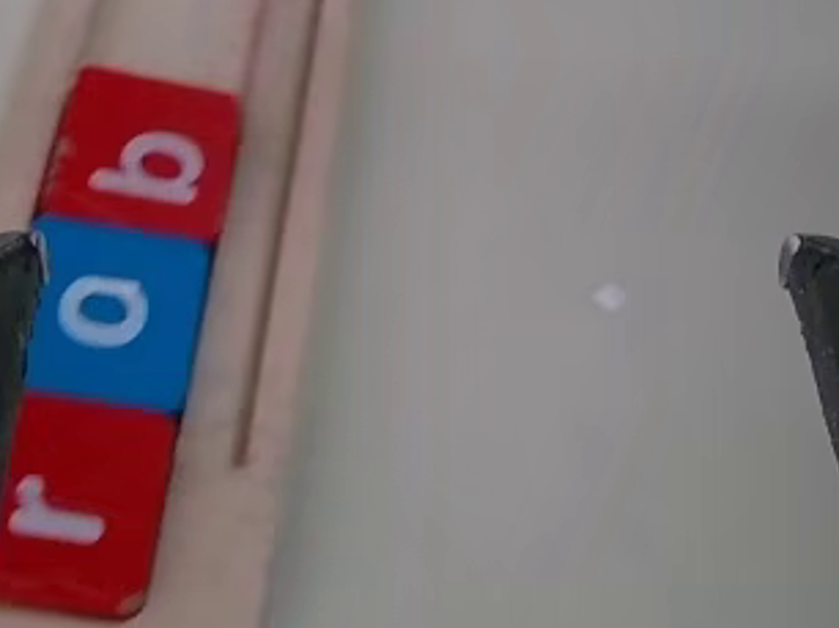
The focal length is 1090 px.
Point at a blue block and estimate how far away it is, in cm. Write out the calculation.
Location: (119, 305)
Edges: (98, 399), (126, 228)
Apparent size = sqrt((126 - 98)^2 + (399 - 228)^2) = 173 px
Physical size: about 2.9 cm
Distance from the camera = focal length * physical size / apparent size = 1090 * 2.9 / 173 = 18.3 cm
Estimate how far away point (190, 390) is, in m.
0.171
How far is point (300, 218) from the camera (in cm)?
19.0
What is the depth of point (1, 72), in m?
0.203
